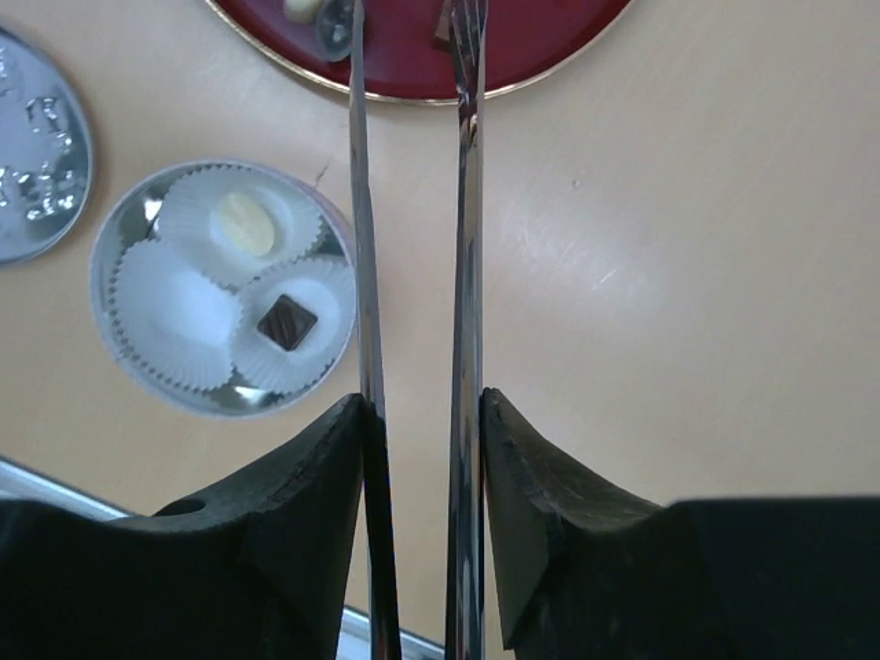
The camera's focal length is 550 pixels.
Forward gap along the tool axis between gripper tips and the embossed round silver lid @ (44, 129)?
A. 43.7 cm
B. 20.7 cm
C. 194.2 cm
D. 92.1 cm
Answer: B
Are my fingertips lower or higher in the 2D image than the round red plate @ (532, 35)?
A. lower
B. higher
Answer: A
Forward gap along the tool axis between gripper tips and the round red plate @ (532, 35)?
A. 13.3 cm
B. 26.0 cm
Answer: B
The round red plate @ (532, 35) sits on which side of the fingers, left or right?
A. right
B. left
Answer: A
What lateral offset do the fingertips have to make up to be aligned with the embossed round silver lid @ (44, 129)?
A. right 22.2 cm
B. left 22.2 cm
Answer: B
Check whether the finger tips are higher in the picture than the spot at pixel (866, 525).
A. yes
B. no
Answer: A
